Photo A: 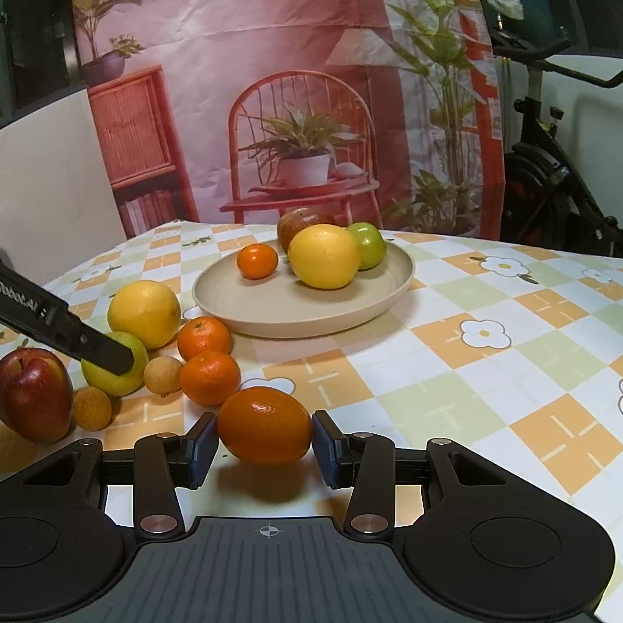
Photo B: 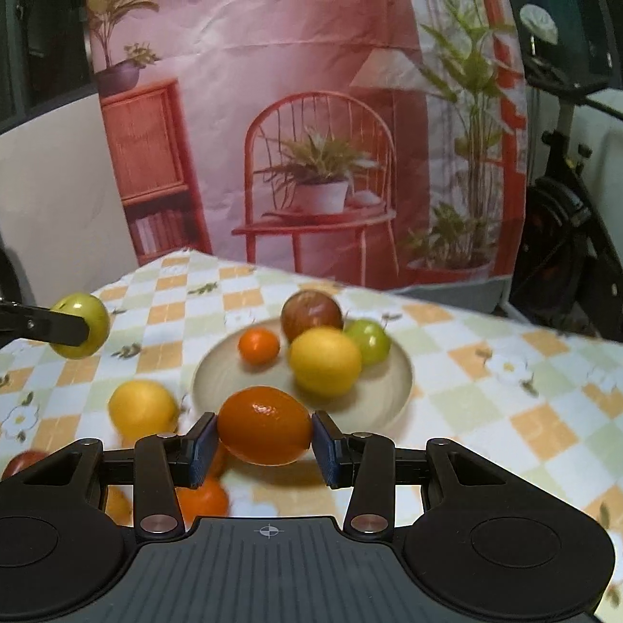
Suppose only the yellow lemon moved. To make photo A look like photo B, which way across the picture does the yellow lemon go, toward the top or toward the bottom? toward the bottom
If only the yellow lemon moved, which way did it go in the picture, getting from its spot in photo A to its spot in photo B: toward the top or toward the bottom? toward the bottom
